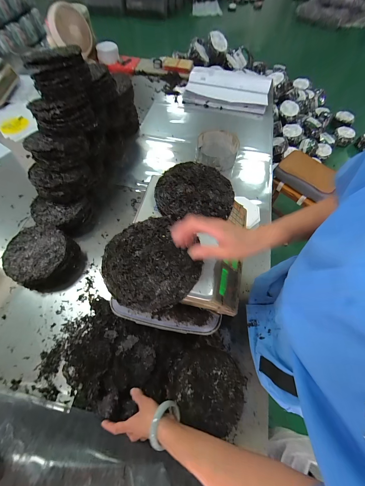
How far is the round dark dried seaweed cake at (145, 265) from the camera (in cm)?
41.9
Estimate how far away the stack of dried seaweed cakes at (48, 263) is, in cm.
69.7
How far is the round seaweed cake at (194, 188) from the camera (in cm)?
53.0
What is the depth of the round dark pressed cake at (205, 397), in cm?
56.7
